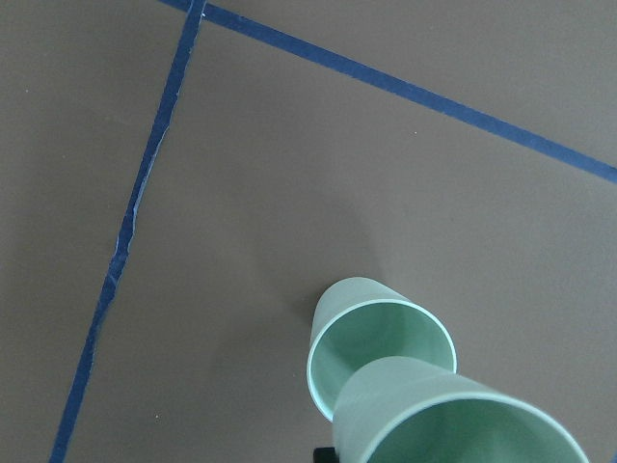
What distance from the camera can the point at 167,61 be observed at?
27.4 cm

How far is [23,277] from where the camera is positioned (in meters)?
0.29

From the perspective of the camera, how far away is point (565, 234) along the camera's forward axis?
1.011 ft

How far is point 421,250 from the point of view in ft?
0.99

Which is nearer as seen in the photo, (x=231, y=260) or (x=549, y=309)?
(x=231, y=260)

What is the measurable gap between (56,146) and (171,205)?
0.256 feet

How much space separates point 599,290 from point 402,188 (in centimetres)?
16.1

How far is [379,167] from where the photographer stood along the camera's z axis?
0.29 meters

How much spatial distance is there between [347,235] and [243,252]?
0.07 m

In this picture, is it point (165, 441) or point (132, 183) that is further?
point (165, 441)

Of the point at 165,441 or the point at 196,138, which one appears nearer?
the point at 196,138

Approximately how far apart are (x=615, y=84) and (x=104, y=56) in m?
0.33

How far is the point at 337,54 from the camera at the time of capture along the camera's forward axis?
0.28m

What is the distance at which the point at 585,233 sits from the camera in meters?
0.31

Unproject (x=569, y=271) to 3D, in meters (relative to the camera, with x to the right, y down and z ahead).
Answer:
(0.182, 0.026, 0.312)

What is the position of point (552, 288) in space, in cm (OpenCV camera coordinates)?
(17.1, 3.8, 31.3)

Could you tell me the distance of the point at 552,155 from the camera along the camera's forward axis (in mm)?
299

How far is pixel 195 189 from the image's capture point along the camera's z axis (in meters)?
0.29

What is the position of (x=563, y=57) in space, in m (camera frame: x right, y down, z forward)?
(0.165, -0.115, 0.290)

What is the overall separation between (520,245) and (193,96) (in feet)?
0.78

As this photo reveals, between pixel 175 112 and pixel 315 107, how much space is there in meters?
0.09
